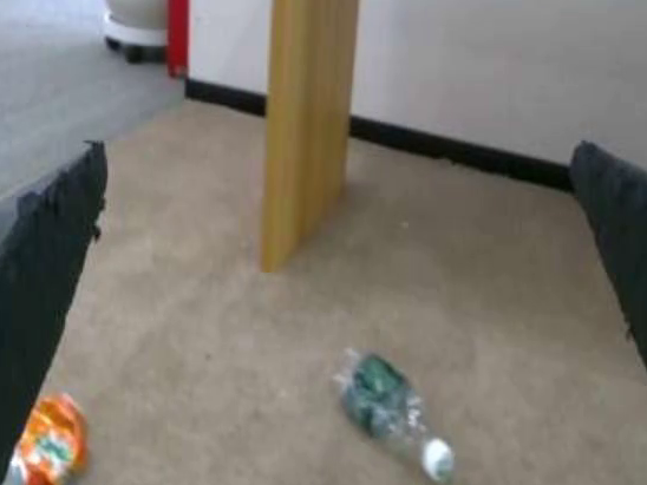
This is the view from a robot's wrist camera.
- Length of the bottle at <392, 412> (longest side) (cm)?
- 15.7 centimetres.
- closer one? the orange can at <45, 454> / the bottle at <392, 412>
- The orange can.
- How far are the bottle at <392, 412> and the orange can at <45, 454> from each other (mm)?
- 371 millimetres.
